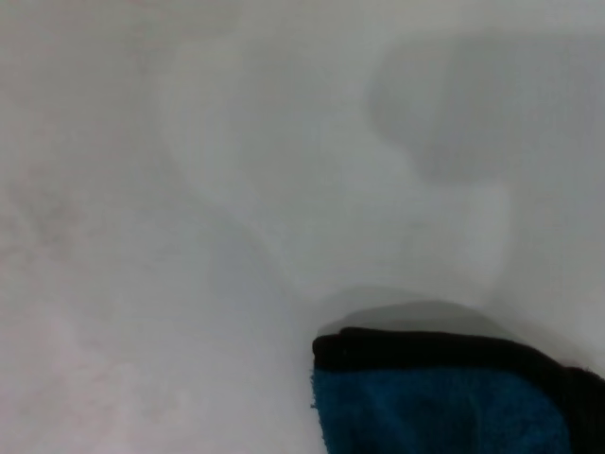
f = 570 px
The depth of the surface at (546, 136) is 21.3 cm.
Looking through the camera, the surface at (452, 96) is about 21.3 cm away.
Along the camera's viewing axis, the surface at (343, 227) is 21.2 cm out.
